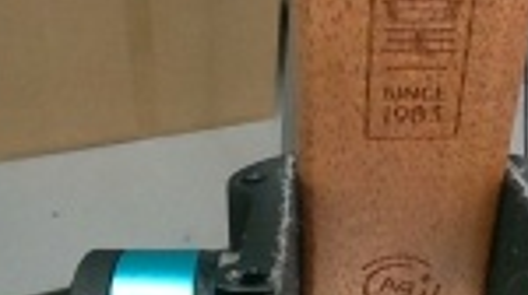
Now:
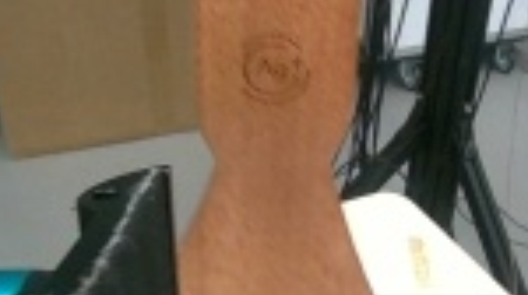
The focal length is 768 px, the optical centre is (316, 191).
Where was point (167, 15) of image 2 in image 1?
[152, 18]
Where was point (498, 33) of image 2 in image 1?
hidden
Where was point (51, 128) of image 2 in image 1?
[32, 130]
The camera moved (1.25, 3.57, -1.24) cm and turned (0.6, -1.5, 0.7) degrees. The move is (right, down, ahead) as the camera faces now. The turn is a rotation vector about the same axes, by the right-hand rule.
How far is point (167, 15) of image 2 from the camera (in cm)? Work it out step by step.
Same point in image 1: (152, 18)
Lens distortion: small
Without the rotation = (152, 18) rotated by (-0.6, 1.5, -0.7) degrees = (171, 29)
Shift in y = 29 − 15 = 14 px
Pixels from centre = 29 − 191 = -162 px
Depth = (focal length × move down − pixels from centre × move ahead) ÷ shift = (768 × 3.57 − (-162) × (-1.24)) ÷ 14 = (2741.76 − 200.88) ÷ 14 = 2540.88 ÷ 14 = 181.5 cm
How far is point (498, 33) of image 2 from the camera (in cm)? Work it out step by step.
Same point in image 1: hidden, so can't triangulate
Depth by eye ≈ 229.3 cm
